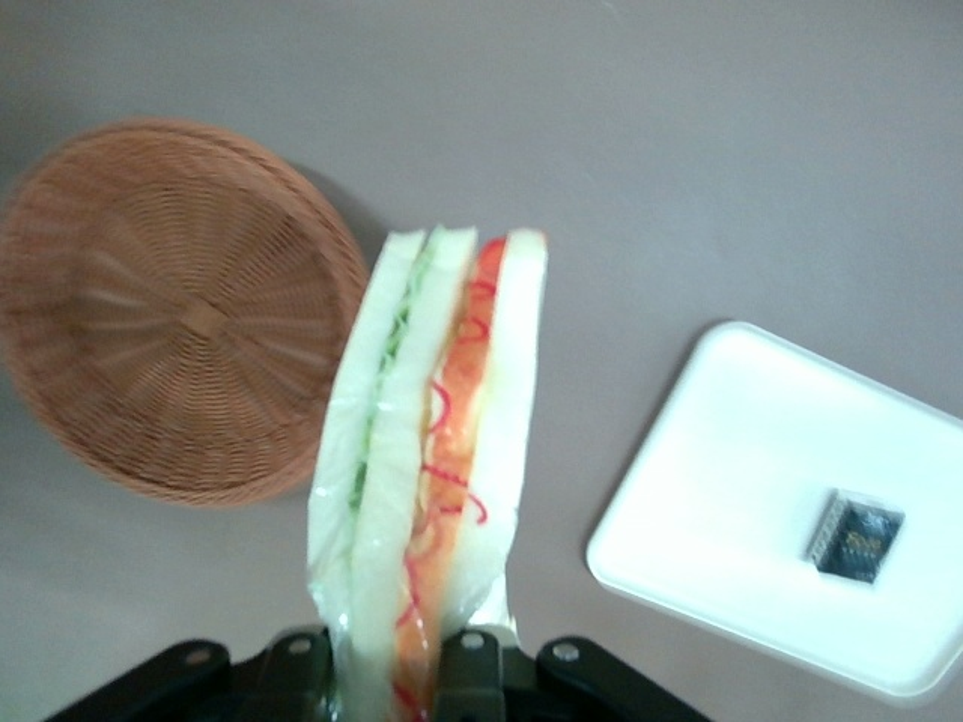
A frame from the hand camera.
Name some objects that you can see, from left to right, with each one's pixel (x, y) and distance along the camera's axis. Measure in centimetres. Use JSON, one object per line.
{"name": "brown wicker basket", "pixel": [179, 304], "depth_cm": 47.3}
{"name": "white plastic tray", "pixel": [712, 522], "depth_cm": 52.3}

